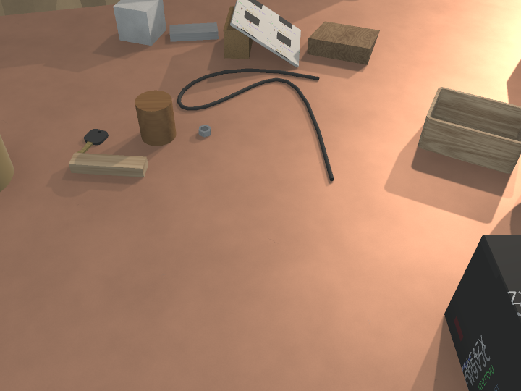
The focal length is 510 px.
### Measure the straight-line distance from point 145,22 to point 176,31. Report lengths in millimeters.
46

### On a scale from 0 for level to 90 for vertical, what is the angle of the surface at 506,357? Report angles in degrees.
90

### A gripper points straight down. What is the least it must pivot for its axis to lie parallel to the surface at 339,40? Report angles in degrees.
78

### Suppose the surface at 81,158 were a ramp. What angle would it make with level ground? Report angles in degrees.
0

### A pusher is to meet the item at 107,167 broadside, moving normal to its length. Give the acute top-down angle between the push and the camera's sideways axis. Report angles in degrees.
86

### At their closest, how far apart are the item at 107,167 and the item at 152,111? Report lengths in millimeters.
32

